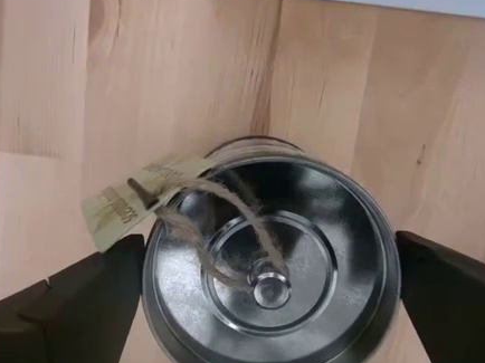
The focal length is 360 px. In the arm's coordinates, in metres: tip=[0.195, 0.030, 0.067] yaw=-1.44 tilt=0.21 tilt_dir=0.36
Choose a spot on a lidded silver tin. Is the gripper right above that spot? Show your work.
Lidded silver tin: pixel (272, 275)
Spot straight below the gripper: (271, 248)
Offset right in the picture: about -0.001 m
Offset up in the picture: about -0.005 m
Picture right, in the arm's axes = (cos(yaw), sin(yaw)) = (cos(-1.44), sin(-1.44)) = (0.130, -0.991)
Picture up, in the arm's axes = (-sin(yaw), cos(yaw)) = (0.991, 0.130)
Move = offset right * picture right + offset up * picture up = -0.001 * (0.130, -0.991) + (-0.005) * (0.991, 0.130) = (-0.005, 0.000) m
Target = tip + move = (0.195, 0.030) + (-0.005, 0.000) = (0.190, 0.030) m
Length of the move = sqrt((-0.005)^2 + 0.000^2) = 0.005 m
Lined up (within 0.02 m)? 0.005 < 0.02, so yes
